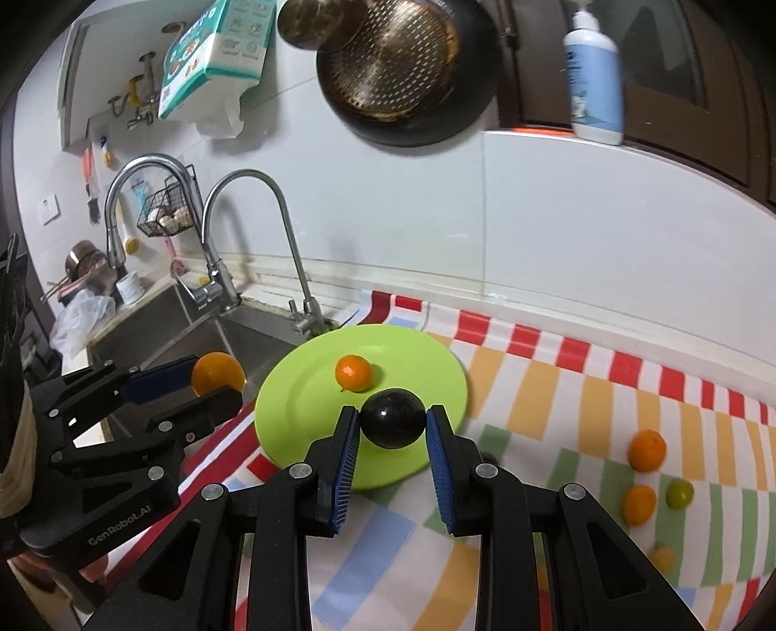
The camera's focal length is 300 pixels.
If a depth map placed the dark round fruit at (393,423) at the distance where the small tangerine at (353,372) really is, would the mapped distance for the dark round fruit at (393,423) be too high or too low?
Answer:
Too high
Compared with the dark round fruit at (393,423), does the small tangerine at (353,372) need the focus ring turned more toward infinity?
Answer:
Yes
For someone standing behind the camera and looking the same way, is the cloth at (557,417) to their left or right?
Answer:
Right
